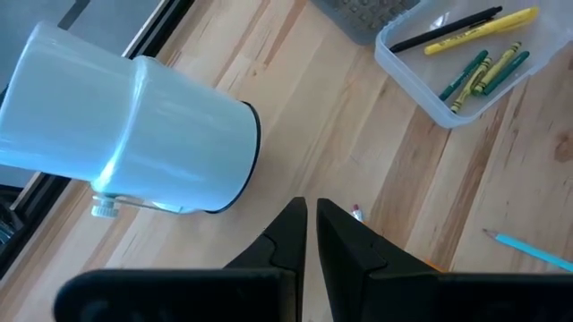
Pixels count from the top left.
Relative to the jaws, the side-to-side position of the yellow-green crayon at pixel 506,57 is 23.6 centimetres to the right.
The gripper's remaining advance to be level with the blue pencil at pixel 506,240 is 14.1 centimetres.
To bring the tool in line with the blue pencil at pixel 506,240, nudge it right.
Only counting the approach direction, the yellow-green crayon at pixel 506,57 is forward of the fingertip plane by 25.1 centimetres.
